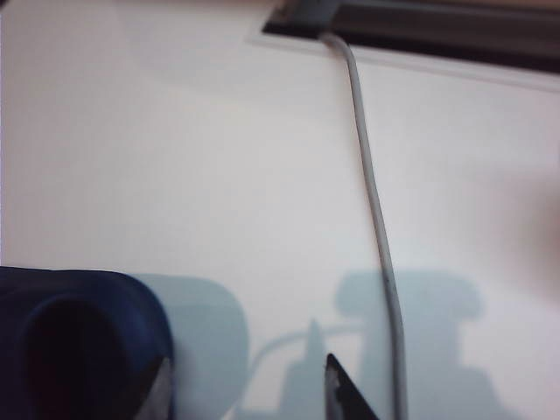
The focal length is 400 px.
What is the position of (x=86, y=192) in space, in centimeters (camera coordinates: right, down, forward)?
(-20.2, -1.7, 40.5)

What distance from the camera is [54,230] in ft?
1.29

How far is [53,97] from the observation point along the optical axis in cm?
50.3

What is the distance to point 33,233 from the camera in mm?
402

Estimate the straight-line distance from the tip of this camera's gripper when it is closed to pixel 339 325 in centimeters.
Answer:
18.3

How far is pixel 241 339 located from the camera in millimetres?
285

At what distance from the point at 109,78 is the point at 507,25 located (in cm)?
42.3

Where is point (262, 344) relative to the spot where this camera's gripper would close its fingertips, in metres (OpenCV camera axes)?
(-0.007, 0.058, 0.183)

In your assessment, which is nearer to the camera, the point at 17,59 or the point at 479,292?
the point at 479,292

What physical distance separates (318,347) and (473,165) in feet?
0.56

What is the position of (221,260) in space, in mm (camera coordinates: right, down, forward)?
(-51, 41, 319)

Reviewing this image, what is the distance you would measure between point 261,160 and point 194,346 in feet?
0.53

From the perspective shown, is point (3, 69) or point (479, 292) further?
point (3, 69)

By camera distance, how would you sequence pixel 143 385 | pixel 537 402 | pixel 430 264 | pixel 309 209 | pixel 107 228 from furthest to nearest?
1. pixel 107 228
2. pixel 309 209
3. pixel 430 264
4. pixel 537 402
5. pixel 143 385

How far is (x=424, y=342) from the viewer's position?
0.25 m

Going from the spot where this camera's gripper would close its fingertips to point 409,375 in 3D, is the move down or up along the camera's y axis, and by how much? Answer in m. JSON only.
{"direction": "down", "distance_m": 0.063}

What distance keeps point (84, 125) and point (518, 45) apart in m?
0.44

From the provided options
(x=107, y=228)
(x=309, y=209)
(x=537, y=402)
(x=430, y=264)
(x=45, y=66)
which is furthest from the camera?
(x=45, y=66)

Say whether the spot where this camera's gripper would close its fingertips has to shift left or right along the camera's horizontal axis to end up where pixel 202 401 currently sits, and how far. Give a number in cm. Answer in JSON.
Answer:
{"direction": "left", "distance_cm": 4.8}

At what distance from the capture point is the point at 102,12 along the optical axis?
0.56 meters

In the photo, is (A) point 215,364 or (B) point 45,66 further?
(B) point 45,66

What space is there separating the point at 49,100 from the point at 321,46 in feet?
1.15

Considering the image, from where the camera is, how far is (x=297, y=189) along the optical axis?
32.6 centimetres

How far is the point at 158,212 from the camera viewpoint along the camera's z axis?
1.189ft

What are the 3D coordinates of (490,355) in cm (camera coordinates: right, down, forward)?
(12.0, 8.6, 23.3)

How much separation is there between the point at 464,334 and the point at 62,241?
1.164 feet

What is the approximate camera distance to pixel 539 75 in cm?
30.2
